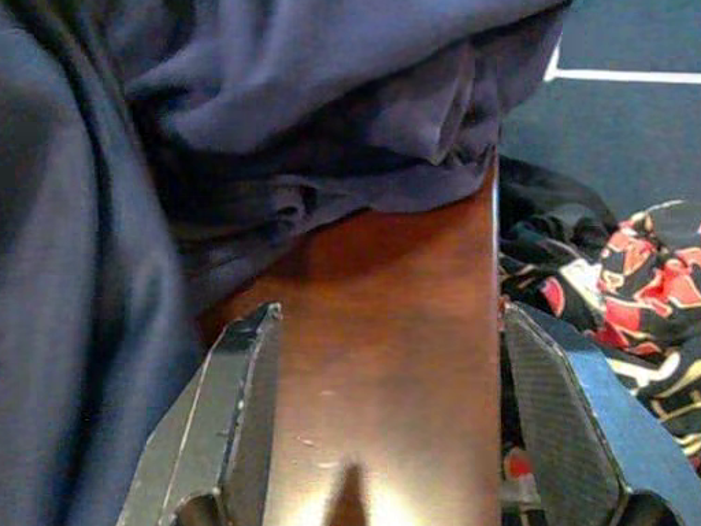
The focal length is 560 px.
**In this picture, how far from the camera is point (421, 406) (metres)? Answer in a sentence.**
Point (421, 406) appears at a camera distance of 0.172 m.

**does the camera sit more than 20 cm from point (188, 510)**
no

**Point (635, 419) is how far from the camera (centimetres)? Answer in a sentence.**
Point (635, 419) is at a depth of 7.6 cm.

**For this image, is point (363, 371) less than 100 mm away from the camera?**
no

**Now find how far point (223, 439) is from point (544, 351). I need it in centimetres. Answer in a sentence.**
The 3D distance between point (544, 351) and point (223, 439) comes to 5.3 cm.

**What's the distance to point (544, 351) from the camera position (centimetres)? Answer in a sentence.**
In camera coordinates, point (544, 351) has a depth of 9.2 cm.

